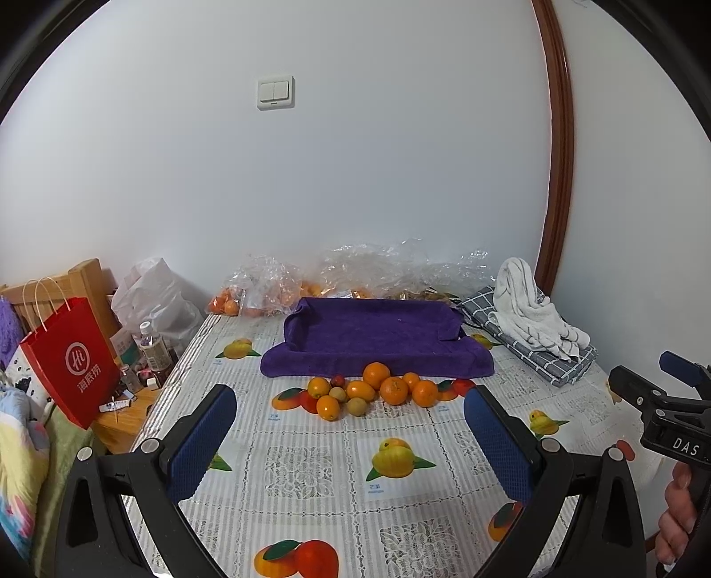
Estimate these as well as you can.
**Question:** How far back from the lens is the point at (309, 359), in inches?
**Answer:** 16.8 in

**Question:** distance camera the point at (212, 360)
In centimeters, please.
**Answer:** 44.8 cm

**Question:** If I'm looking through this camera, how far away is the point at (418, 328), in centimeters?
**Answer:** 56.5 cm

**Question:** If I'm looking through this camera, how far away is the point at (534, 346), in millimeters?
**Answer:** 455 mm

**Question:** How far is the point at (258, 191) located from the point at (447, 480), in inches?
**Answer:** 27.0 in

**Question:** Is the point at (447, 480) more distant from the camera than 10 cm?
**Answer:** yes

